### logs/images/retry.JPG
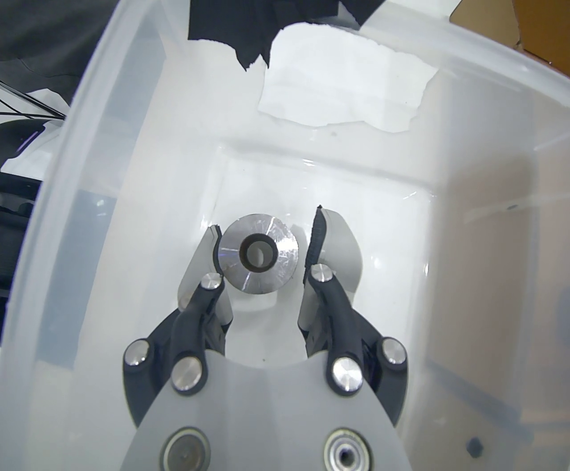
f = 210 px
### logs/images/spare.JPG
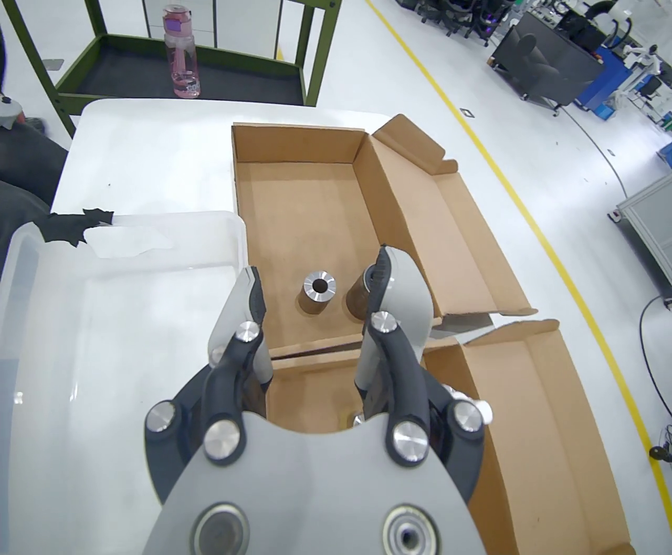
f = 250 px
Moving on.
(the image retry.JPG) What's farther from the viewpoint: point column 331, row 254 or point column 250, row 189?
point column 250, row 189
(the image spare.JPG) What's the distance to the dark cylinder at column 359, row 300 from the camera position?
around 30.0 centimeters
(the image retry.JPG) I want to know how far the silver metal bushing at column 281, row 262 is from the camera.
around 10.0 centimeters
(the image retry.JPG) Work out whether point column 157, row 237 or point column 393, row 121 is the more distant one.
point column 157, row 237
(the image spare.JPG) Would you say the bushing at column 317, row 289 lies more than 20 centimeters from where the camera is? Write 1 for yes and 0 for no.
1
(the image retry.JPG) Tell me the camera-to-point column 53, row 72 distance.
around 28.1 centimeters
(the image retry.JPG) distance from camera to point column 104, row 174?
around 6.7 centimeters
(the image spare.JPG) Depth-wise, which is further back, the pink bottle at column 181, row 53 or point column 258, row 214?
the pink bottle at column 181, row 53
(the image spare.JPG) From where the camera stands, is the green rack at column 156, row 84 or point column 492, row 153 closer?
the green rack at column 156, row 84
